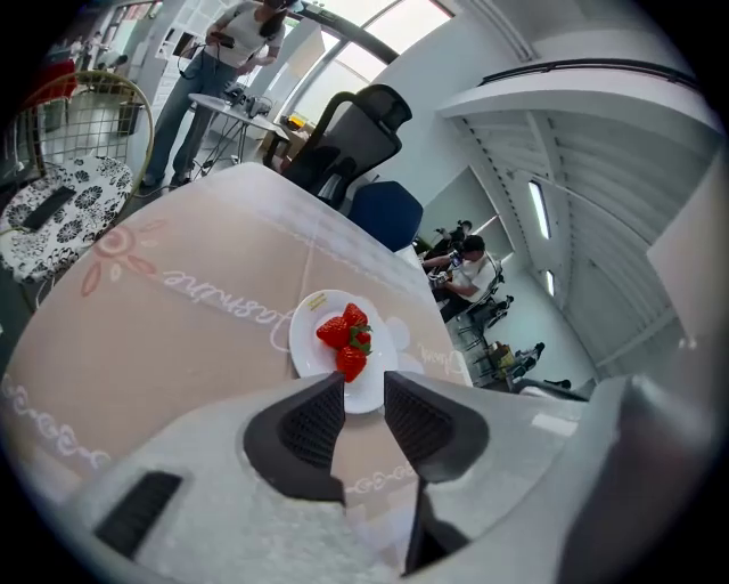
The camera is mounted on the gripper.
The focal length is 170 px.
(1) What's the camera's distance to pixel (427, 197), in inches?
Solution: 130.8 inches
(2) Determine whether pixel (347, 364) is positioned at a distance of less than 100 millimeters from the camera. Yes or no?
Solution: No
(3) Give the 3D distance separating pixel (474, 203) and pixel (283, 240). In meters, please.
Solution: 4.563 meters
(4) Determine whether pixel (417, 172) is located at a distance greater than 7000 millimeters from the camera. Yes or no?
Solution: No
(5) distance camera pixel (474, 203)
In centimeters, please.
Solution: 339.6 centimeters
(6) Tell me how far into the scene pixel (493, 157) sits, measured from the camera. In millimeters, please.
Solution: 2418 millimeters
